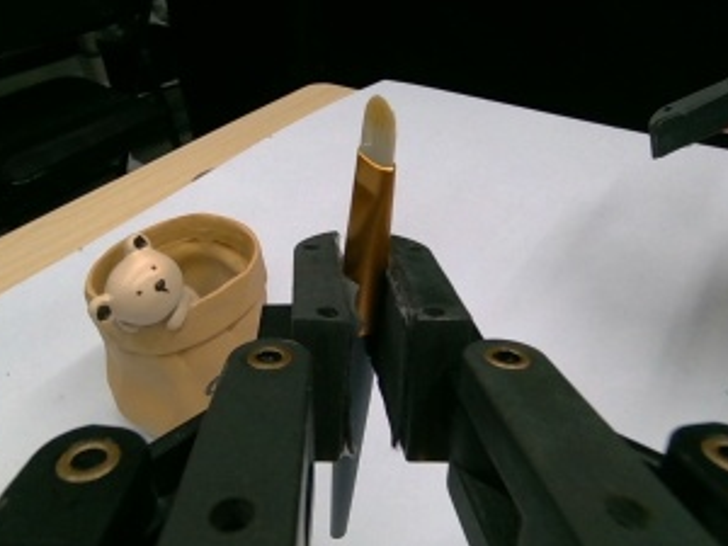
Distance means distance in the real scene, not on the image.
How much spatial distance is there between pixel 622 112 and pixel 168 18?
3.907ft

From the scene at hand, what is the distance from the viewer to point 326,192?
0.415 meters

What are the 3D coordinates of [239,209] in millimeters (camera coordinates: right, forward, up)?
(-96, 395, 48)

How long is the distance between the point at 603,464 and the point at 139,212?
43.9cm

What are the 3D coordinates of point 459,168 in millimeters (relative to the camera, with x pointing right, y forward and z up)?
(79, 448, 87)

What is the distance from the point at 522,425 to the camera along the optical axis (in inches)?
2.45

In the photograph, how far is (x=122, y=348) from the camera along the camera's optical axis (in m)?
0.205

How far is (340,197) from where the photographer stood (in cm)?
41.1

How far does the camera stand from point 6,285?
0.354 m

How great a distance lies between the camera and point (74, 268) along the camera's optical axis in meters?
0.341

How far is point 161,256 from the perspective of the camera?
7.45 inches

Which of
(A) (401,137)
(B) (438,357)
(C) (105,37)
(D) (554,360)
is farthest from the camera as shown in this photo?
(C) (105,37)

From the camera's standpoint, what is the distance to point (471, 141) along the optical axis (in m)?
0.485

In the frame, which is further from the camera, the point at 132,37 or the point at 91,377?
the point at 132,37

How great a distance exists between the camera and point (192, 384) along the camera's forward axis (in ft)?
0.713

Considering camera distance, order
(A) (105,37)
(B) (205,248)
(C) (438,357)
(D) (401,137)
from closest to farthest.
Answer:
(C) (438,357)
(B) (205,248)
(D) (401,137)
(A) (105,37)

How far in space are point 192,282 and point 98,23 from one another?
97.7 centimetres

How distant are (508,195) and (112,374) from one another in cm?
30.9

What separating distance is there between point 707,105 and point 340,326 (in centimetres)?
25.5

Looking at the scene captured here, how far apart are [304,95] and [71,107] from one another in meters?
0.754

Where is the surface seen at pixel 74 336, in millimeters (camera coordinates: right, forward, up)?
(-169, 294, -37)

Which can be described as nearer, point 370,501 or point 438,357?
point 438,357

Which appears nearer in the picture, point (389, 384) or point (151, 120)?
point (389, 384)
